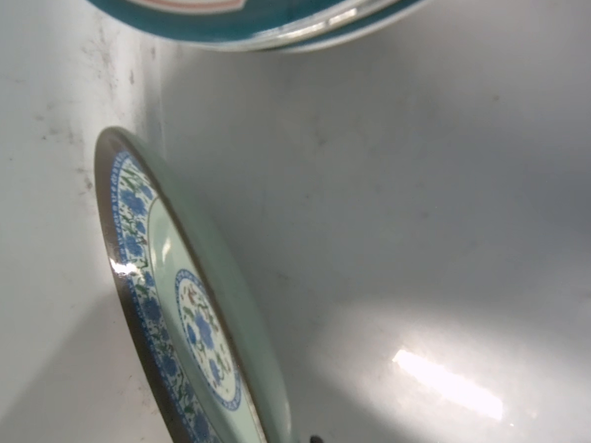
How far is the surface at 170,323 beyond the surface at 461,35 as seen from the camera, in millimeters? Roughly is fine. Number only.
=> 70
How far is the surface at 163,328 beyond the surface at 243,375 as seen from the camera, in millimeters? Roughly is fine. Number only.
=> 85
How far is the surface at 80,412 beyond the surface at 266,101 as seen from the camera, in millimeters? Roughly is fine. Number only.
=> 66
